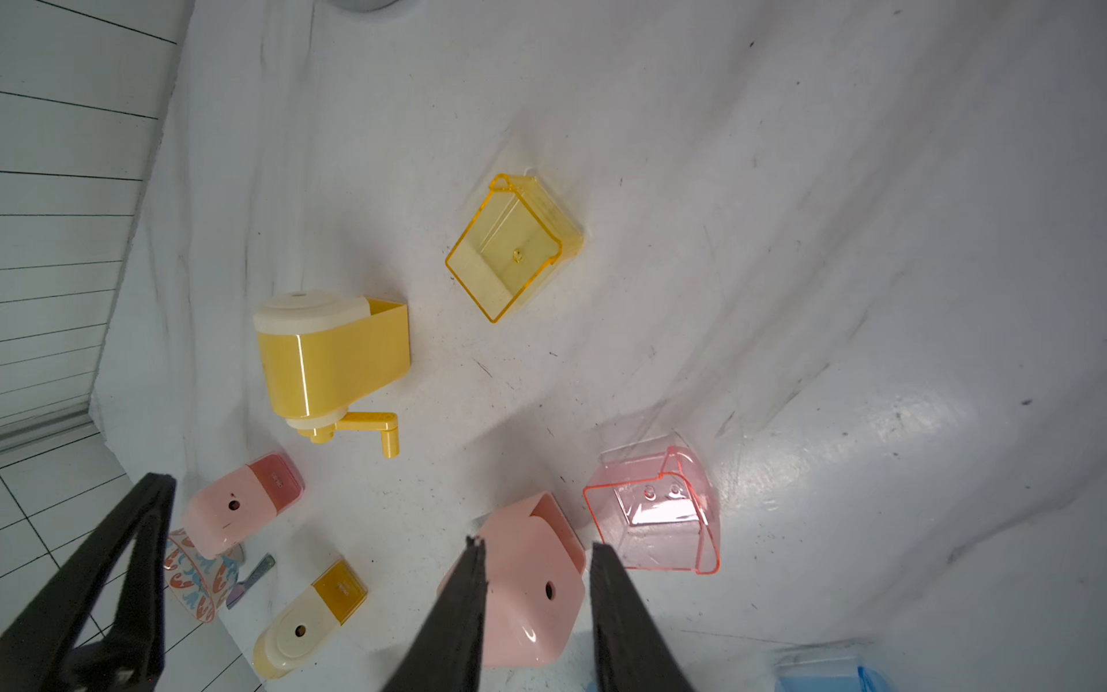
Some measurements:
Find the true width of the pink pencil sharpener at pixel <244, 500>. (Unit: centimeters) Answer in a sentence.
To grasp the pink pencil sharpener at pixel <244, 500>, the gripper must open about 5.5 cm.
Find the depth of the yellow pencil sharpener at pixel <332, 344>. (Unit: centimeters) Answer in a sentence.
From where the picture was taken, the yellow pencil sharpener at pixel <332, 344> is about 22.5 cm away.
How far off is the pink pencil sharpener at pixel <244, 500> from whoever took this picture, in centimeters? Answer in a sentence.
Measured from the camera, the pink pencil sharpener at pixel <244, 500> is 35.4 cm away.
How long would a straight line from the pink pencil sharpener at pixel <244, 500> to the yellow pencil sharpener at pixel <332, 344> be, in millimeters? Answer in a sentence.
The estimated distance from the yellow pencil sharpener at pixel <332, 344> to the pink pencil sharpener at pixel <244, 500> is 237 mm.
